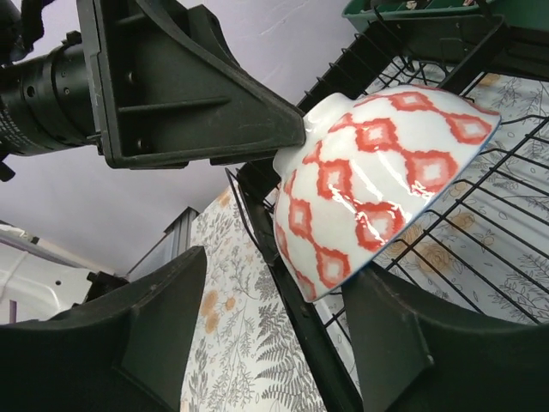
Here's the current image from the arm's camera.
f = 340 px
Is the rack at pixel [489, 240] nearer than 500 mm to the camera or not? Yes.
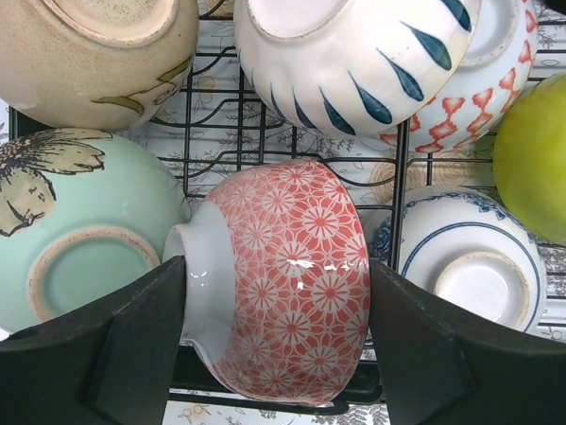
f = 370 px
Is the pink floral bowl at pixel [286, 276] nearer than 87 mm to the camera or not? No.
